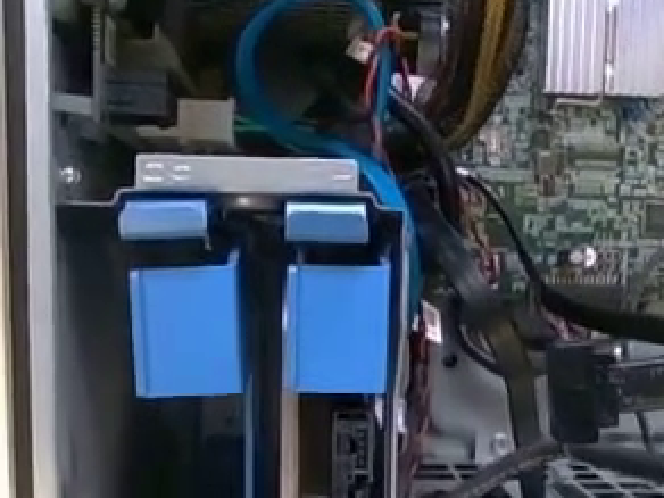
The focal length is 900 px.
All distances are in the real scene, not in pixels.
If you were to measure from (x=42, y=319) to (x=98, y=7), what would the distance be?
7.0cm

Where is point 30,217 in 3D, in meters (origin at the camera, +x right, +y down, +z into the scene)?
(-0.056, -0.005, 0.169)

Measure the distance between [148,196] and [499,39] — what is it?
110 millimetres

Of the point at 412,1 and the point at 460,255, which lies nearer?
the point at 460,255

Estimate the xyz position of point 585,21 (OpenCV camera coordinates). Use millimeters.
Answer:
(87, -77, 317)

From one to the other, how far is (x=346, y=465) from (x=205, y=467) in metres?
0.155

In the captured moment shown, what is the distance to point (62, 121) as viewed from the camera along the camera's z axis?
0.175 metres

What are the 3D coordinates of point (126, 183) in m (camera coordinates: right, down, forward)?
(-0.046, -0.014, 0.208)

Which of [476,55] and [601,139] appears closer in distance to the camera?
[476,55]

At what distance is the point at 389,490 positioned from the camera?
0.624ft

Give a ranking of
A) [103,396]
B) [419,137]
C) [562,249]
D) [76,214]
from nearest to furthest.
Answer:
1. [76,214]
2. [103,396]
3. [419,137]
4. [562,249]

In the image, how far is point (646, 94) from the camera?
0.316 metres

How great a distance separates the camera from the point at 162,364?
0.593 feet

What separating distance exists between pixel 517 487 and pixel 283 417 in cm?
10.8

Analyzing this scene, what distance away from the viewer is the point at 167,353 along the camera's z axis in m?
0.181

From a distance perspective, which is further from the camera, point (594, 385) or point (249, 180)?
point (249, 180)

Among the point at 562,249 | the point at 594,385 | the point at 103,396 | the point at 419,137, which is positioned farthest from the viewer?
the point at 562,249

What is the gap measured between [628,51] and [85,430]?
0.223 m

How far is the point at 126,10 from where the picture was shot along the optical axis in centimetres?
20.6

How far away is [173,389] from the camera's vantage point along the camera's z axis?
181 millimetres

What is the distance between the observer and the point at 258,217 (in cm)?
18.7

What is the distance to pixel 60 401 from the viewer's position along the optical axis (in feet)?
0.577

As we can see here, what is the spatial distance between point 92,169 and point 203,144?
0.161ft
